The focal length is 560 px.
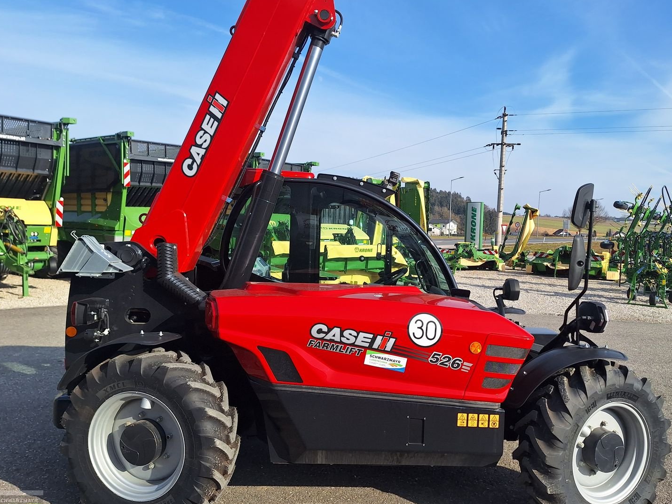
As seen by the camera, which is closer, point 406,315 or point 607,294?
point 406,315

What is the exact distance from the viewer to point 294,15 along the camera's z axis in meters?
3.54

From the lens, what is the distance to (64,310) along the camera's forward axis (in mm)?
10019

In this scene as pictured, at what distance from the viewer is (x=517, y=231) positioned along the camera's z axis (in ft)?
82.3

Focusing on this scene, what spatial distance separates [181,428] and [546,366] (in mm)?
2154

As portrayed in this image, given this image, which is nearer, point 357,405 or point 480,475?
point 357,405

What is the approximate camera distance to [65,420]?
3214 millimetres

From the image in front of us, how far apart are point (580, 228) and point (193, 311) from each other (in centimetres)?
239

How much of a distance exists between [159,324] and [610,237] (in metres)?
14.5

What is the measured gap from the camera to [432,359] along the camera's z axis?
10.2ft

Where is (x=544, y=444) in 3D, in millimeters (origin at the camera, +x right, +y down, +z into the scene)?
(1179, 1090, 3111)

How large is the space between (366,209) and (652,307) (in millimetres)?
12222

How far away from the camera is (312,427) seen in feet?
10.3

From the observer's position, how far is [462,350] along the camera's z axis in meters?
3.12

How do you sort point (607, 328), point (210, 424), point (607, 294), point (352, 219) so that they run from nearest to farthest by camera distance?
point (210, 424) → point (352, 219) → point (607, 328) → point (607, 294)

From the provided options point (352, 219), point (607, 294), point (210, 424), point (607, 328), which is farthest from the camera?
point (607, 294)

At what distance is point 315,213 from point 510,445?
8.32ft

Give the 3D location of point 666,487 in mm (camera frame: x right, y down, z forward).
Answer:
(2282, 1625, 3773)

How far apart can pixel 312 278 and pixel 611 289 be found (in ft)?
51.5

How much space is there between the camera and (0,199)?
33.3 ft

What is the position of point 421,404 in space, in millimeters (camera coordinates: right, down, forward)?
(485, 865, 3145)

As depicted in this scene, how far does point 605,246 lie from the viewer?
47.3 ft
